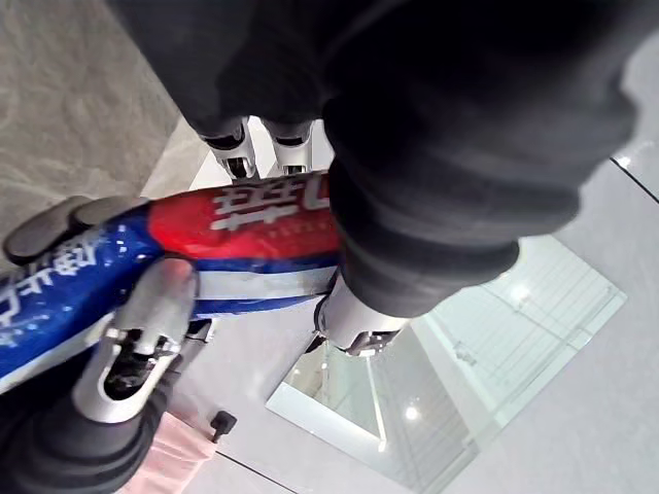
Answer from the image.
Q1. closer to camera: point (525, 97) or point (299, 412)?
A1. point (525, 97)

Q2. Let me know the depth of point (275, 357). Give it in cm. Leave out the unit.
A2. 83.8

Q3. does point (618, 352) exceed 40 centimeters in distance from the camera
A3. Yes.

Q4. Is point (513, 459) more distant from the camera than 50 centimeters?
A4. Yes.

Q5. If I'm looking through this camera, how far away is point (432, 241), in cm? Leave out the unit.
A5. 6.5

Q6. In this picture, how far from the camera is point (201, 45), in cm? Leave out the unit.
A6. 7.2

